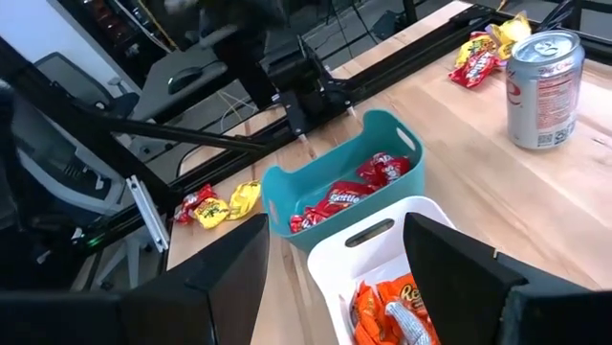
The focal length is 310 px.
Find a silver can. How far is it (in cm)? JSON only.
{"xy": [547, 58], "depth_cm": 29.9}
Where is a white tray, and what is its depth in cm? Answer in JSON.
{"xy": [373, 263], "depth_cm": 35.2}
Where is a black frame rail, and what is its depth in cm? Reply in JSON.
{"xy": [90, 128], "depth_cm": 51.4}
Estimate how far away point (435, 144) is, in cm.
45.5
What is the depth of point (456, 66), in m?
0.549
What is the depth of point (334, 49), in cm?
275.5
